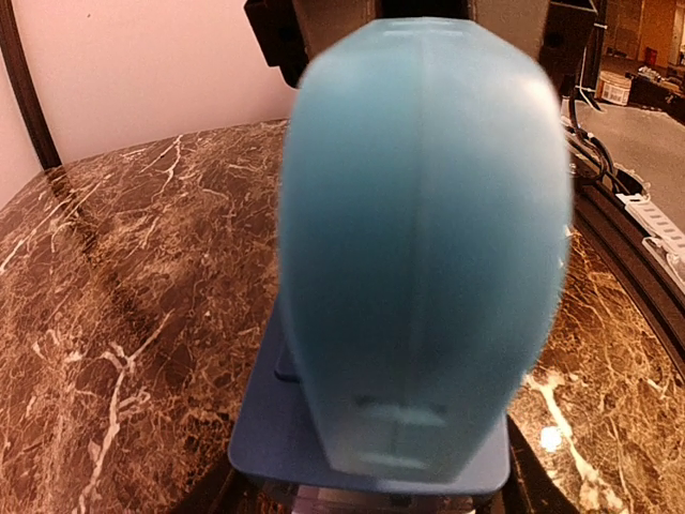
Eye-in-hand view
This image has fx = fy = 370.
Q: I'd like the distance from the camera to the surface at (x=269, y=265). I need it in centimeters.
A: 25 cm.
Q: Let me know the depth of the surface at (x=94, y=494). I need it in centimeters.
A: 13 cm.
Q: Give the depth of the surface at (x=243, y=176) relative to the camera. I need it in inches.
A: 14 in.
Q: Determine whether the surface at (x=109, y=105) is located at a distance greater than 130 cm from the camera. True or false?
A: False.
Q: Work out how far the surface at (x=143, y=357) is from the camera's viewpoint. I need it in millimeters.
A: 196 mm.
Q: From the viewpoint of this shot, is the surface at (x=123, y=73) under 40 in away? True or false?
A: True.
